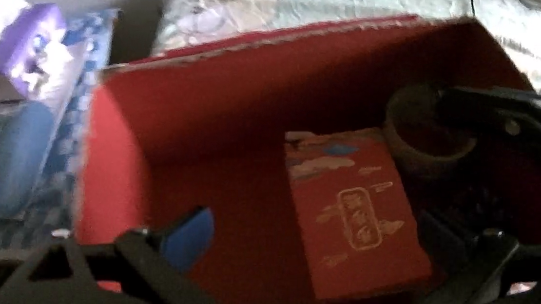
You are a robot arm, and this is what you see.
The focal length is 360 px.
- the red packet at (357,224) aperture needed (cm): 7.9
- the red cardboard box at (187,127) z-depth (cm): 28.0
- measured depth of the red packet at (357,224) (cm): 24.3
